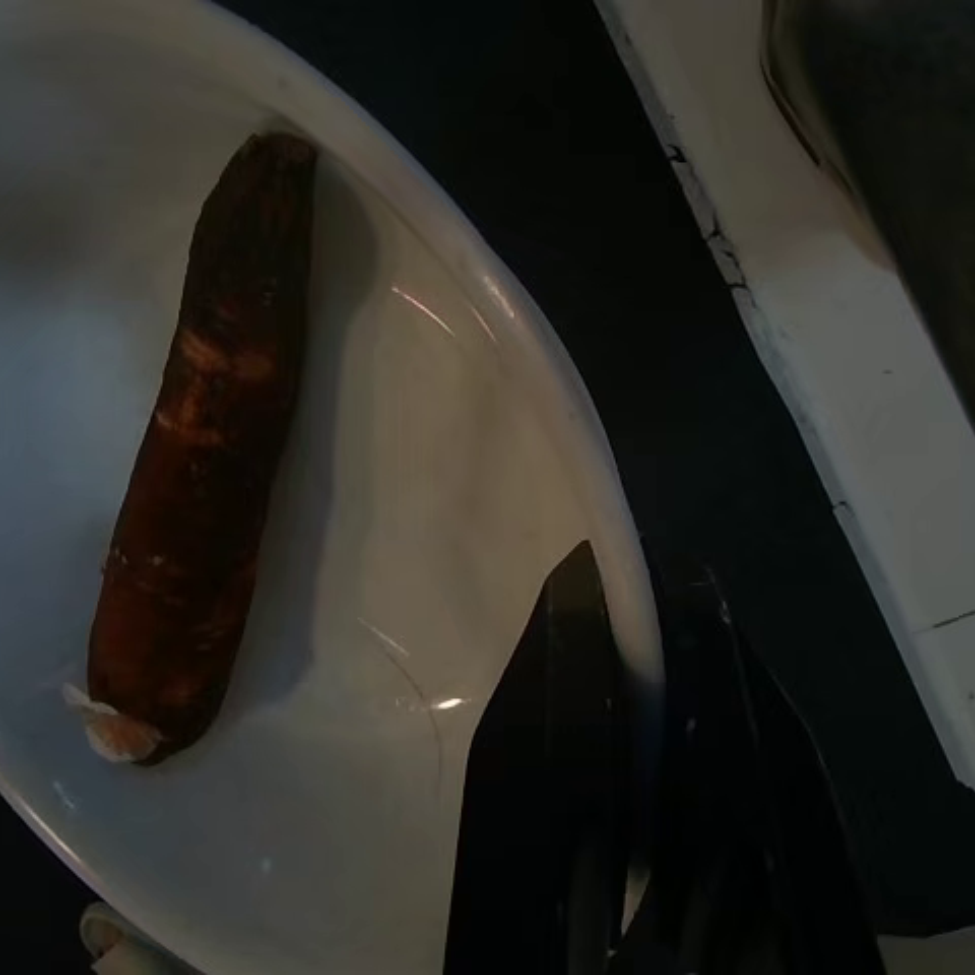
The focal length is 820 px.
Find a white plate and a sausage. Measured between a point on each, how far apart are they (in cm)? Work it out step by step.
White plate: at (287, 848), depth ≈ 14.5 cm
Sausage: at (187, 537), depth ≈ 13.1 cm
Difference across the image ≈ 5.8 cm
Depth difference = 14.5 - 13.1 = 1.4 cm
Straight-line distance = sqrt(difference across the image^2 + depth difference^2) = sqrt(5.8^2 + 1.4^2) = 6.0 cm
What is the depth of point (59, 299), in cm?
13.5
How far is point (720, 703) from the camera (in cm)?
7.3
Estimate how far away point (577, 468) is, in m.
0.077
